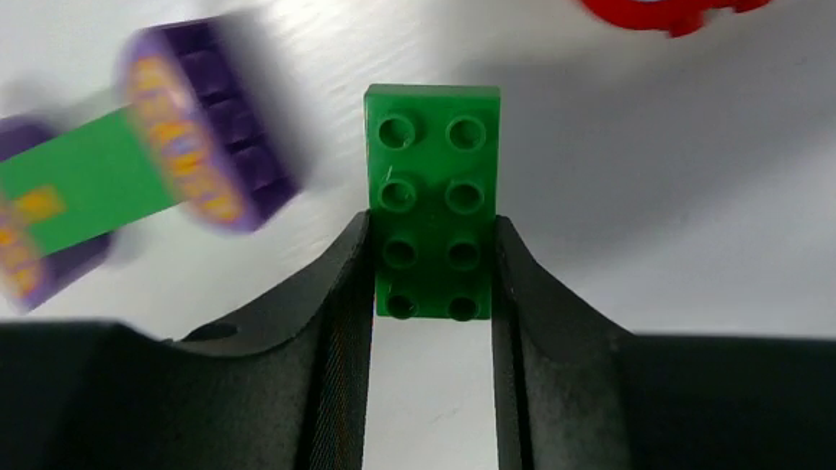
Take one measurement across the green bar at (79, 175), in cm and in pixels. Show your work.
Physical size ≈ 3.2 cm
Endpoints: (61, 134), (105, 233)
Size in the image = sqrt((105 - 61)^2 + (233 - 134)^2) = 108 px
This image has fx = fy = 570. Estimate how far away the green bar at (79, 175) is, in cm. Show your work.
Depth = focal length * physical size / size in the image = 570 * 3.2 / 108 = 16.9 cm
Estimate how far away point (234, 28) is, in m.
0.180
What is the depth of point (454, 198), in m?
0.129
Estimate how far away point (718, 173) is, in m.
0.171
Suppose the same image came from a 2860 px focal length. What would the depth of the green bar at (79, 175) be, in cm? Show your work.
Depth = focal length * physical size / size in the image = 2860 * 3.2 / 108 = 84.7 cm
